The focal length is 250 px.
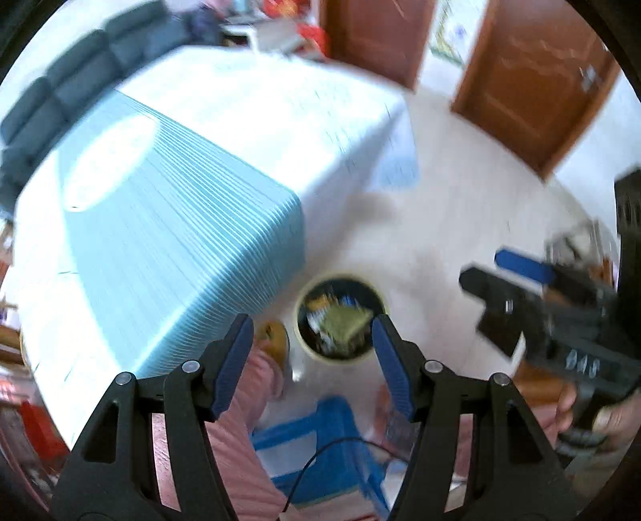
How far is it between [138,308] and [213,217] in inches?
4.79

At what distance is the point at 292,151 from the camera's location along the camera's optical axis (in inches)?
10.78

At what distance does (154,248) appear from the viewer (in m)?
0.219

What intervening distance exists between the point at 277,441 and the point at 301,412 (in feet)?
0.650

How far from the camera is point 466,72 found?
43.46 inches

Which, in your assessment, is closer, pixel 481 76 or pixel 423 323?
pixel 423 323

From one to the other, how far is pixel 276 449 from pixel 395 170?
2.967ft

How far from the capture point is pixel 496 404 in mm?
53

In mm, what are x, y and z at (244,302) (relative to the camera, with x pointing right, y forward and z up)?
(-72, 243, -50)

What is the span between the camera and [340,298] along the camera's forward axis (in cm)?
73.7

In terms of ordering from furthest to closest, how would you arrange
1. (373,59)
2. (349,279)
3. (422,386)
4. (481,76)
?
(373,59)
(481,76)
(349,279)
(422,386)

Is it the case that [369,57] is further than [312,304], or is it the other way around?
[369,57]

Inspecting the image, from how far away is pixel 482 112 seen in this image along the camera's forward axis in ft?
4.377

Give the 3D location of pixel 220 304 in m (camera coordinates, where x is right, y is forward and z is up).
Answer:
(-0.085, 0.209, -0.046)

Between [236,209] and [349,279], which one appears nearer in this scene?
[236,209]

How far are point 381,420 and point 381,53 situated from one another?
2.450 metres

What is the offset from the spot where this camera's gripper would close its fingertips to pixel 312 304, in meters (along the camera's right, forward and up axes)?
(-0.007, 0.603, -0.120)

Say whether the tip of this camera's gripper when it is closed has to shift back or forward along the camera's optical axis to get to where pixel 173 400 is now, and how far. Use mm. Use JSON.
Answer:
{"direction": "back", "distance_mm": 72}

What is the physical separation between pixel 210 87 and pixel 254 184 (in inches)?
11.23

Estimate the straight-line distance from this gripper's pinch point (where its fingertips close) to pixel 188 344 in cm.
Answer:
14.6

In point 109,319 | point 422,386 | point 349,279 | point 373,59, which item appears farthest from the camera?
point 373,59

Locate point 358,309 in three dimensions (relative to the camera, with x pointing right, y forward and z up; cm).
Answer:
(12.9, 70.5, -16.4)

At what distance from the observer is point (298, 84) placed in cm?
34.7

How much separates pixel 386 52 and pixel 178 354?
2.380 m

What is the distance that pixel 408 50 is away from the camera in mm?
1398

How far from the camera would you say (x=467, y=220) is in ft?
3.432

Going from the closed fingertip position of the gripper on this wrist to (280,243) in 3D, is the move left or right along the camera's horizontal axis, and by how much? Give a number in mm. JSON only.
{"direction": "left", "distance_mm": 34}
